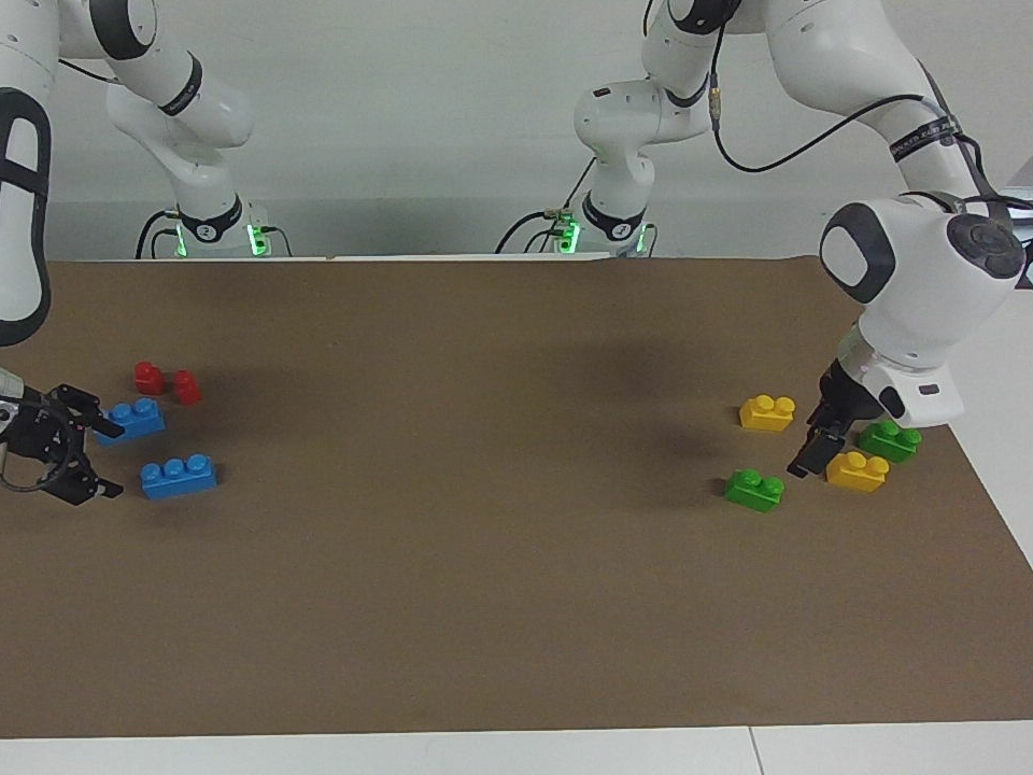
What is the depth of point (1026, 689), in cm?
82.8
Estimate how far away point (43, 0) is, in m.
0.711
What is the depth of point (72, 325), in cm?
113.4
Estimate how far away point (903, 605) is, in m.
0.884
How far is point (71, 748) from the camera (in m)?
0.768
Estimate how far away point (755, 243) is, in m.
2.111
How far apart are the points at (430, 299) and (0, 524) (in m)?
0.750
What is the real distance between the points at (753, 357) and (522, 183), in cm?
97.0
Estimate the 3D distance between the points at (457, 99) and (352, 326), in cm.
83.2
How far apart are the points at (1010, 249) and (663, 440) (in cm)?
50.7
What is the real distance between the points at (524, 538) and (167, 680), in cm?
49.5
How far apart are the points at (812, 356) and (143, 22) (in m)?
1.123
